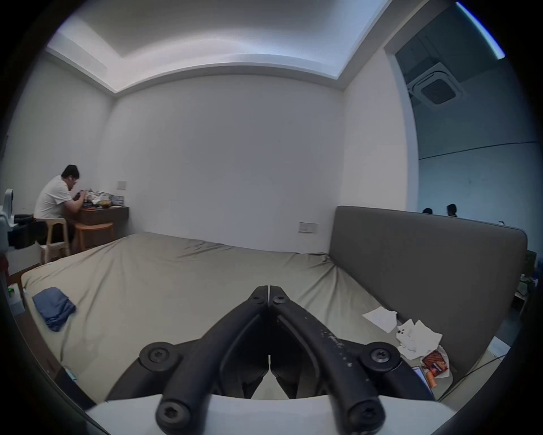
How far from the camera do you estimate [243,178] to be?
142.9 cm

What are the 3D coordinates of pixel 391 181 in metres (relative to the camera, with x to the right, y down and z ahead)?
(0.726, -0.220, 0.784)

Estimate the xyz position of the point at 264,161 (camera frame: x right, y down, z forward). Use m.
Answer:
(-0.067, -0.526, 1.422)

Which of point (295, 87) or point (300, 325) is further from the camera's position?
point (295, 87)

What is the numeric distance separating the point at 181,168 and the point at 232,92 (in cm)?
96.8

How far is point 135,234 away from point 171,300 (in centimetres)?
117.4

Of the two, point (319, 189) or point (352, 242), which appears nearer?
point (352, 242)

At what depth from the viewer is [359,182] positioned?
116.1 cm

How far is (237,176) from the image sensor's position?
1423 mm

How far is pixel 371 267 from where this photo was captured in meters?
0.810

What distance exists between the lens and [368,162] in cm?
102.4

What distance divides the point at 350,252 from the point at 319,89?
1716 millimetres

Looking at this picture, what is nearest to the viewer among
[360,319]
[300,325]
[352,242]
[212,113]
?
[300,325]

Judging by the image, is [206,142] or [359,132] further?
[206,142]

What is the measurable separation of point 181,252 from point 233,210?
0.594 m

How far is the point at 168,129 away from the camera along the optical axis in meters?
1.329

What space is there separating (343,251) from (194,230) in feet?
4.475

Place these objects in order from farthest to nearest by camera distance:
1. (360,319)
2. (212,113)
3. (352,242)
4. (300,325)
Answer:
(212,113) > (352,242) > (360,319) > (300,325)

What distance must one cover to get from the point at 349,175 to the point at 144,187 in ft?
6.874

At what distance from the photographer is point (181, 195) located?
4.628ft

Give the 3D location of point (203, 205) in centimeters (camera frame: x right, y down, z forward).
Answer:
(-64.7, -11.9, 143.2)

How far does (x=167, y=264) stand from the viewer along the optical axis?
85.7cm

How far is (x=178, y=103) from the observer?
130.2 cm
